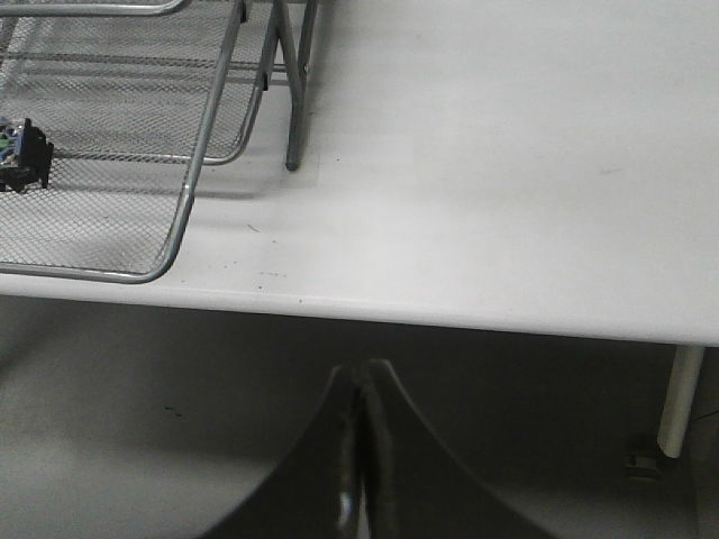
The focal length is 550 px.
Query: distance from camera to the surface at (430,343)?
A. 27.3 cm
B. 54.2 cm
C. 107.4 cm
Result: C
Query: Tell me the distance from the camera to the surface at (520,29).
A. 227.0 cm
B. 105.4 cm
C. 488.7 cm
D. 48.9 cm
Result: D
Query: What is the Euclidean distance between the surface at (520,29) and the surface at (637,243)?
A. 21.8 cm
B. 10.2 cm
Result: A
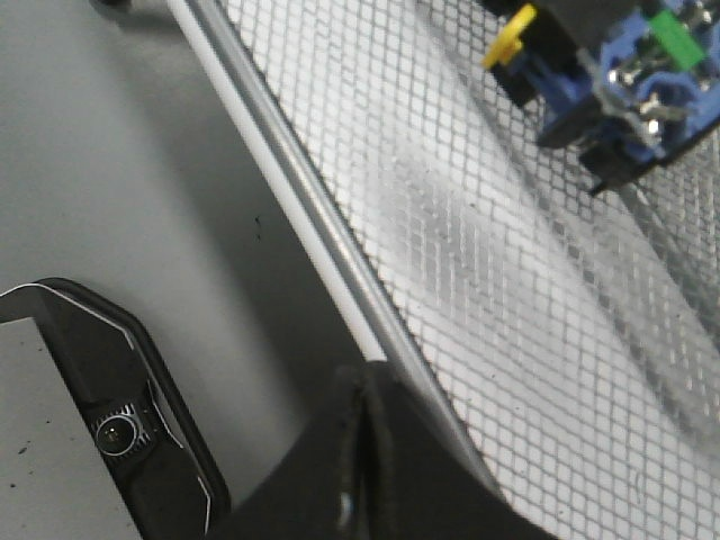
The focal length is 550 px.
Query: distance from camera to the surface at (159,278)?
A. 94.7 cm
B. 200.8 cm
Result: A
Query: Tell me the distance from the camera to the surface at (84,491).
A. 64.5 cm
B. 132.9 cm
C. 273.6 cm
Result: A
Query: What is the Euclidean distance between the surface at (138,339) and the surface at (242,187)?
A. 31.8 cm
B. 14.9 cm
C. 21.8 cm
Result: A
